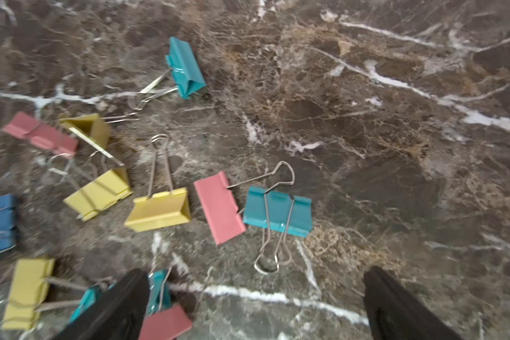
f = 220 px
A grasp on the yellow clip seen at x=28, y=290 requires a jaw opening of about 3.0 centimeters.
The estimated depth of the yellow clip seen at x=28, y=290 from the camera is 19.2 centimeters.
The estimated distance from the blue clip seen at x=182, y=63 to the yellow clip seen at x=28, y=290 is 22.7 centimeters.
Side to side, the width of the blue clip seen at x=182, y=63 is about 2.6 centimeters.
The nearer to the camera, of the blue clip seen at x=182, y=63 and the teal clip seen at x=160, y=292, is the teal clip.
